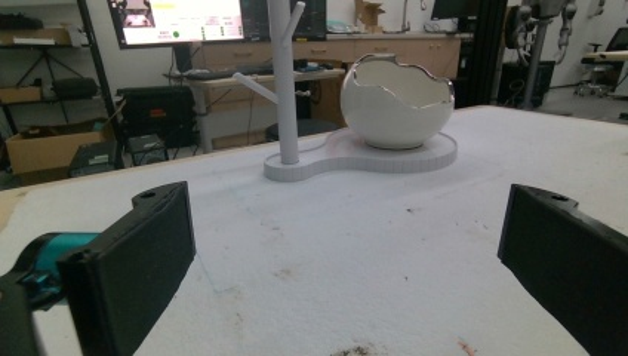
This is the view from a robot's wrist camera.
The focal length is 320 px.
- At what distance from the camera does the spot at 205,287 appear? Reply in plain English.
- Depth: 0.198 meters.
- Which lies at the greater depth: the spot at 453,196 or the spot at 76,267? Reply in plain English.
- That's the spot at 453,196.
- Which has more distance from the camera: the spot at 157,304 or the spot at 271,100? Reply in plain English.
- Probably the spot at 271,100.
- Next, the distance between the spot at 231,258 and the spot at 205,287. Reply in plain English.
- It comes to 0.029 meters.
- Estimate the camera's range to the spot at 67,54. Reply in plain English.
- I'd estimate 2.466 meters.
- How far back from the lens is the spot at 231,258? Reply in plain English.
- It's 0.223 meters away.
